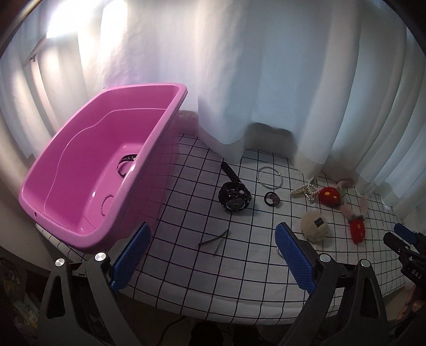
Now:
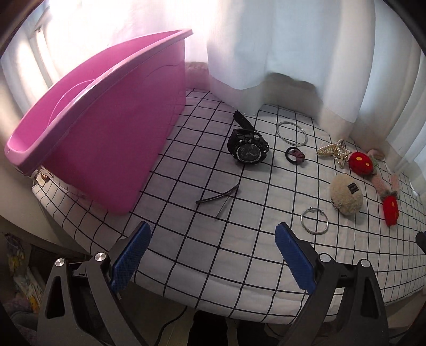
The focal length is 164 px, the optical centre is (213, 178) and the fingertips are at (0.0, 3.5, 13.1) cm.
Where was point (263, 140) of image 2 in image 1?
[247, 192]
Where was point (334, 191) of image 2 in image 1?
[304, 224]
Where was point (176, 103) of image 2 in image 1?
[172, 152]
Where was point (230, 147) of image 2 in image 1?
[221, 199]
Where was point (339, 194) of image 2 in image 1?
[308, 227]
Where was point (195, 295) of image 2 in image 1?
[204, 310]
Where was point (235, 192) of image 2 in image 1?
[226, 234]
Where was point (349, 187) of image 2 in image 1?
[315, 222]
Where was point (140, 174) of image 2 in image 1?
[149, 221]
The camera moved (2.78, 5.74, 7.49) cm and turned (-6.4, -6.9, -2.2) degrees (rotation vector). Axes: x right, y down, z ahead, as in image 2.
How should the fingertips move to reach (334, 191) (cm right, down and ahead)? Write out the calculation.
In image 1: (304, 224)
Lens distortion: too large to triangulate
Depth ≈ 22.2 cm
Right of the camera ≈ 20.5 cm
Down from the camera ≈ 2.3 cm
Offset = (right, down, depth) − fingertips = (20.5, 2.3, 22.2) − (0.0, 3.5, 13.1) = (20.5, -1.2, 9.1) cm
Would closing now pinch that exact spot? no
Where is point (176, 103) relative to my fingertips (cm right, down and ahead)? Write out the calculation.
In image 1: (172, 152)
Lens distortion: too large to triangulate
Depth ≈ 30.4 cm
Right of the camera ≈ -7.5 cm
Down from the camera ≈ -15.2 cm
Offset = (right, down, depth) − fingertips = (-7.5, -15.2, 30.4) − (0.0, 3.5, 13.1) = (-7.5, -18.7, 17.3) cm
Would closing now pinch that exact spot? no
